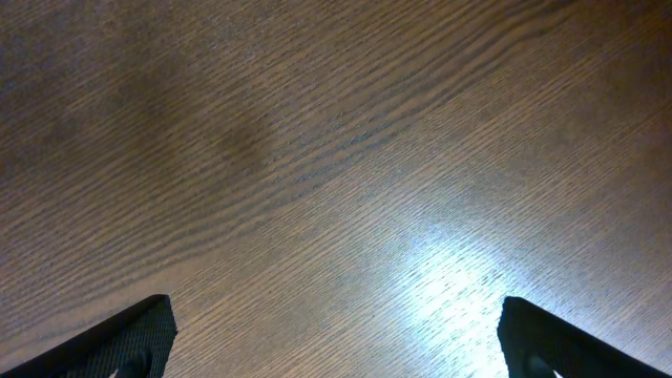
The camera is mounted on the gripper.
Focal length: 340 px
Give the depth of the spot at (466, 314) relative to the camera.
About 21 cm
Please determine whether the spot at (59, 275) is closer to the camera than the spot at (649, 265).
Yes
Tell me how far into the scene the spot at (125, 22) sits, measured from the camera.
About 16 cm
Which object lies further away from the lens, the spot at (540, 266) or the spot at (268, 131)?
The spot at (540, 266)
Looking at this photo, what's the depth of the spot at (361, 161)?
About 19 cm
